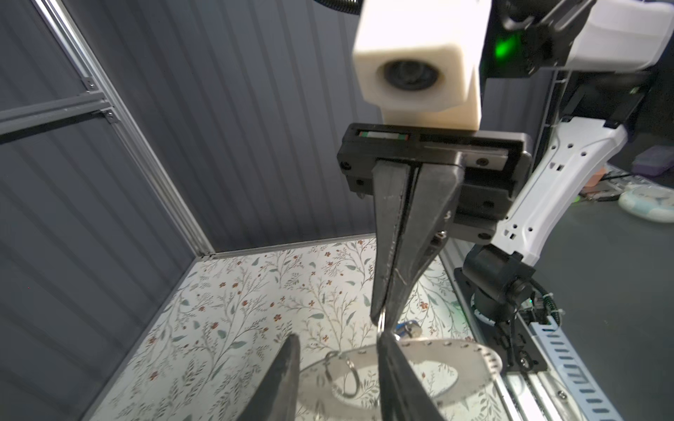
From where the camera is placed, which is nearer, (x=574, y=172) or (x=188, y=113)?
(x=574, y=172)

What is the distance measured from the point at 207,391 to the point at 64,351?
0.927 feet

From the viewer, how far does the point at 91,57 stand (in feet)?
1.697

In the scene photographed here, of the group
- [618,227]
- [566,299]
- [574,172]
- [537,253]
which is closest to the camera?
[574,172]

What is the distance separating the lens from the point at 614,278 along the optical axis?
44.5 cm

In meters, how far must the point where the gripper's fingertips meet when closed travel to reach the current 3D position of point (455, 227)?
0.108

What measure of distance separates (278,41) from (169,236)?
0.586 metres

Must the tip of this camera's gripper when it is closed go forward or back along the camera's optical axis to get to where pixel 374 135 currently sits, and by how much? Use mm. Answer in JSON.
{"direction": "forward", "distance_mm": 51}

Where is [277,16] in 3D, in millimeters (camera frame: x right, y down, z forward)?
(-120, -363, 472)

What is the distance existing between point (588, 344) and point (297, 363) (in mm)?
521

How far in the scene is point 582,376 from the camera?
343 millimetres

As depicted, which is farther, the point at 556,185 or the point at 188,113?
the point at 188,113

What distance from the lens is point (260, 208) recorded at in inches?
28.35

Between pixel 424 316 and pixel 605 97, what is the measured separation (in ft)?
1.311

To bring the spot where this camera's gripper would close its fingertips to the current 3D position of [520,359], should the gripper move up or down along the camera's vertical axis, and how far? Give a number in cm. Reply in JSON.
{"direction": "down", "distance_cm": 16.1}

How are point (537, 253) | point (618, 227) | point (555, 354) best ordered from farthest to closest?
point (618, 227) → point (555, 354) → point (537, 253)

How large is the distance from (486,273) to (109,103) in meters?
0.847

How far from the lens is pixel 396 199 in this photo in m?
0.123

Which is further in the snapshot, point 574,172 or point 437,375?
point 437,375

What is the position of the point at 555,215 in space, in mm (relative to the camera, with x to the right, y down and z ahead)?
(296, 6, 321)

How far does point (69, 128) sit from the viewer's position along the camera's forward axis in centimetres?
48.8

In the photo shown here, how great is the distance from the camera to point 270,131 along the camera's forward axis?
1.946 ft

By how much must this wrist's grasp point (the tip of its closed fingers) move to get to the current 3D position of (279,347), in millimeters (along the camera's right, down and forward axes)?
(-114, 203, 375)

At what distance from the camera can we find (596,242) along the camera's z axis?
51.2 centimetres

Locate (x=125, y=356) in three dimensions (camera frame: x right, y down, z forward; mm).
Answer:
(-486, 312, 541)

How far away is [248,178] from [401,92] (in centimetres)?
64.5

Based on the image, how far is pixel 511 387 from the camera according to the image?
1.151ft
